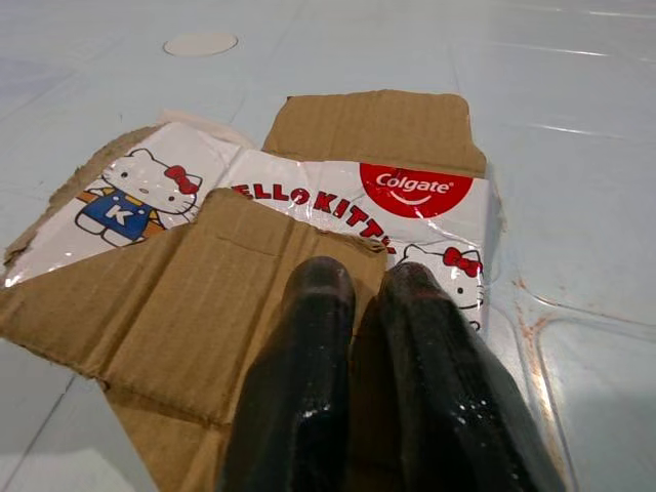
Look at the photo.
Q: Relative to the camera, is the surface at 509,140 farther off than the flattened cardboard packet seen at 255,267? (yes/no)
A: Yes.
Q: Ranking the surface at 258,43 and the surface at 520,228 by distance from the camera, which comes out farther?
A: The surface at 258,43.
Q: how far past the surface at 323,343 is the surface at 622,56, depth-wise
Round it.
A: ~17 cm.
